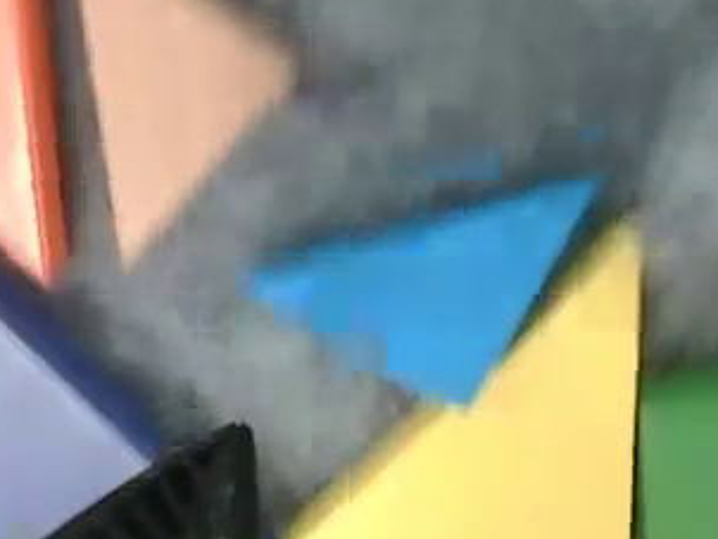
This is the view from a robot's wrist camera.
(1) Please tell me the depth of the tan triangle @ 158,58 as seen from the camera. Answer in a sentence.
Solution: The range from the camera to the tan triangle @ 158,58 is 12.9 cm.
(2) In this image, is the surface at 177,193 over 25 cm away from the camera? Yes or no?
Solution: No
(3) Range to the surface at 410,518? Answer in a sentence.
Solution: The z-distance from the camera to the surface at 410,518 is 15.2 cm.
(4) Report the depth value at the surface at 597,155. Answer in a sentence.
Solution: The surface at 597,155 is at a depth of 14.1 cm.
